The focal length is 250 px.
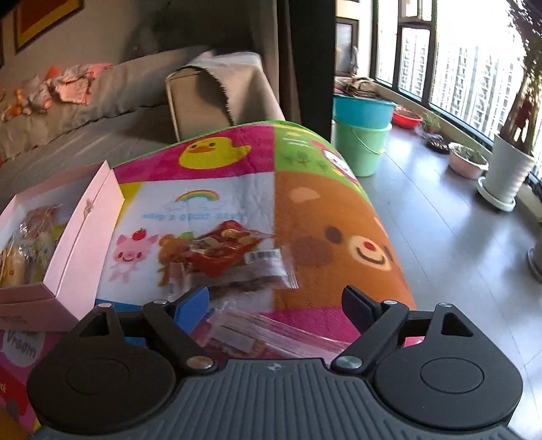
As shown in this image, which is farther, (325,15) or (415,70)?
(415,70)

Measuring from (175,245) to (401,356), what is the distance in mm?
234

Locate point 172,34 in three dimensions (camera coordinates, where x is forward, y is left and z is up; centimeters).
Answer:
(93.7, 53.2, 101.3)

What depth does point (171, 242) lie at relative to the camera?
24.7cm

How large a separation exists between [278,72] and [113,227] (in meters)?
0.862

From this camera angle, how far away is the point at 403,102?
237.2cm

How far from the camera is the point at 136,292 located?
0.202 metres

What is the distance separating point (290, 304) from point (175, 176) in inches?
10.30

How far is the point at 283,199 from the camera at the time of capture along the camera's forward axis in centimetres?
28.8

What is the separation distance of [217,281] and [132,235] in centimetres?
12.9

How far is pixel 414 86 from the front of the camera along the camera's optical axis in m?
2.270

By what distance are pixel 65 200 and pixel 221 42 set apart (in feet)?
3.787

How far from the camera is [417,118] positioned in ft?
6.578

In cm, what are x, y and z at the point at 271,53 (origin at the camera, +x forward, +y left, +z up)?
(79.1, 1.3, 66.6)

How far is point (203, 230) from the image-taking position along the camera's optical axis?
10.21 inches

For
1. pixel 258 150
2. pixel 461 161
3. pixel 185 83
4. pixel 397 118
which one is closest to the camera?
pixel 258 150

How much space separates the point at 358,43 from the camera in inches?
109.52

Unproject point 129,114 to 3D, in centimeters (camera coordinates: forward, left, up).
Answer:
(95.7, 68.7, 54.3)

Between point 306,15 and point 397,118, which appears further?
point 397,118

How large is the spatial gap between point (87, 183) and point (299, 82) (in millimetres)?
1004

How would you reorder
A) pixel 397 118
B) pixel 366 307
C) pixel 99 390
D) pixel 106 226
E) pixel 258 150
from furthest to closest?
pixel 397 118 > pixel 258 150 > pixel 106 226 > pixel 366 307 > pixel 99 390

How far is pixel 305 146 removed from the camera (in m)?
0.408

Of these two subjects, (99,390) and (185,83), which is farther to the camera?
(185,83)
